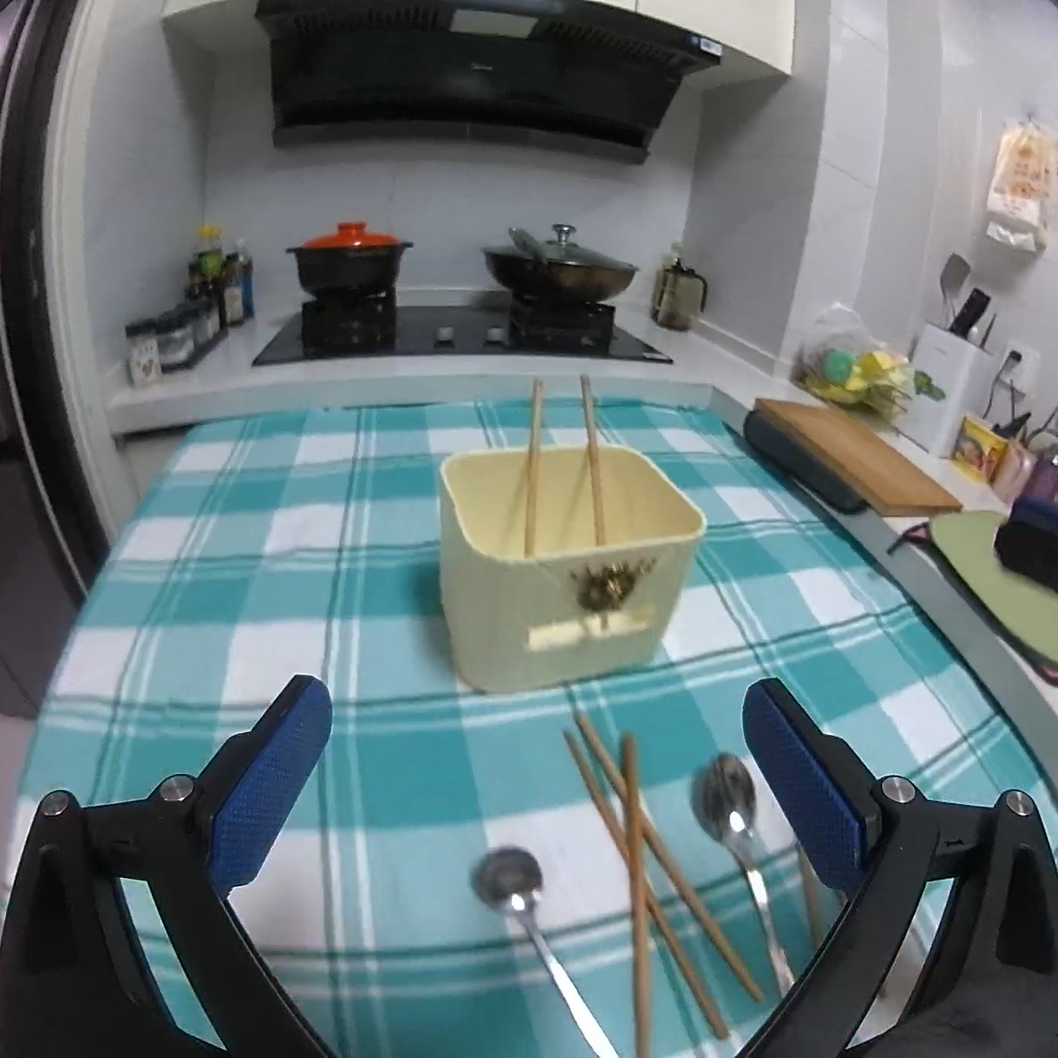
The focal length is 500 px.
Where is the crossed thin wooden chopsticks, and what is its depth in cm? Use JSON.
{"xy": [640, 863], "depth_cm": 24.0}
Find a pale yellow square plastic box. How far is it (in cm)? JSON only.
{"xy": [566, 562], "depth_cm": 27.9}
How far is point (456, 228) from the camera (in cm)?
105.0
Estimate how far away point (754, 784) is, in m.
0.293
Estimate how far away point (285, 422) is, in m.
0.638
